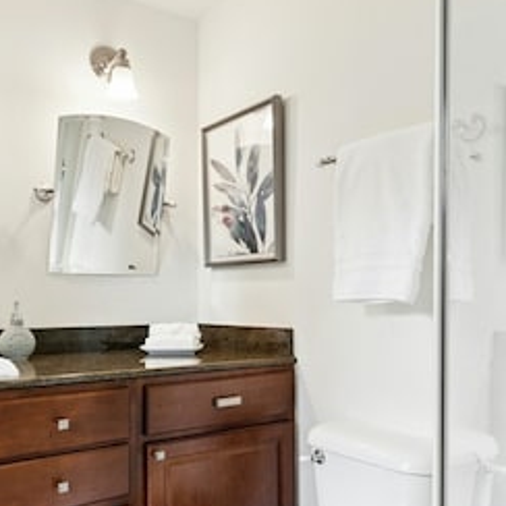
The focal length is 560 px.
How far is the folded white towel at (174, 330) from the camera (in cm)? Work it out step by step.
Edges: (148, 329), (200, 332)
True size ≈ 19.2 cm
Size in the image = √((200 - 148)² + (332 - 329)²) = 52 px
Distance = focal length × true size / size in the image = 560 × 19.2 / 52 = 206.8 cm
